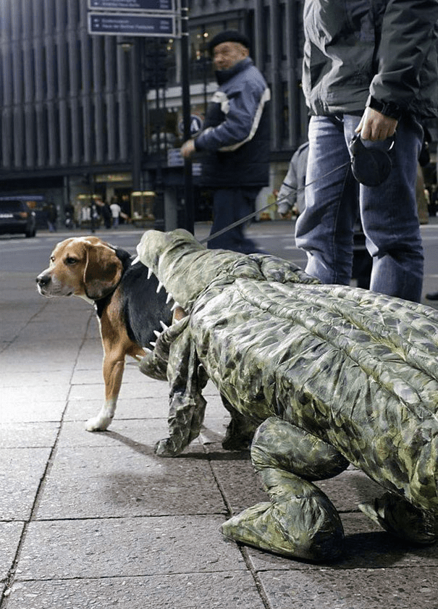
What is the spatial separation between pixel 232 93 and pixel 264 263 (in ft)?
16.1

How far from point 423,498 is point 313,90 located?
284 cm

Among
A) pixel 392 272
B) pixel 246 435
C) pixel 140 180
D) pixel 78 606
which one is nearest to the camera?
pixel 78 606

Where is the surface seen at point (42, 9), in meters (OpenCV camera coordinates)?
(-12.84, -21.42, 68.00)

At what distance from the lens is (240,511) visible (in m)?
2.70

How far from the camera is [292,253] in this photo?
17.3 m

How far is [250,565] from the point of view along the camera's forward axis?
2.27 metres

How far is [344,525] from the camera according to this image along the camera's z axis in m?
2.57

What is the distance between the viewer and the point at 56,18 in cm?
6725

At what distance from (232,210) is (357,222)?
4.06 ft

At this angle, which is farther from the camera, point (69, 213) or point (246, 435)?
point (69, 213)

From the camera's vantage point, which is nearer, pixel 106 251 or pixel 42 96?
pixel 106 251

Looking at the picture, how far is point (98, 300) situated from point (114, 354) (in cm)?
22

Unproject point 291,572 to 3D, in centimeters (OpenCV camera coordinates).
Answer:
(17, 63, 221)

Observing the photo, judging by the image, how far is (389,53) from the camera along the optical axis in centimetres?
384

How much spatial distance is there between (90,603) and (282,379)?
0.67m

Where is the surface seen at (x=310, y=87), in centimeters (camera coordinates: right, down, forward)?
(44, -104, 446)

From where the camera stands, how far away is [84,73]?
6594cm

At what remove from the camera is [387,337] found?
83.7 inches

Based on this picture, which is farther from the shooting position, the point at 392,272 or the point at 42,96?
the point at 42,96

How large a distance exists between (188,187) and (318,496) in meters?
10.1

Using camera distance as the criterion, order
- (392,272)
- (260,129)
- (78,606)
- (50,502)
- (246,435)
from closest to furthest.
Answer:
(78,606)
(50,502)
(246,435)
(392,272)
(260,129)

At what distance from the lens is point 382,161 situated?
12.6ft
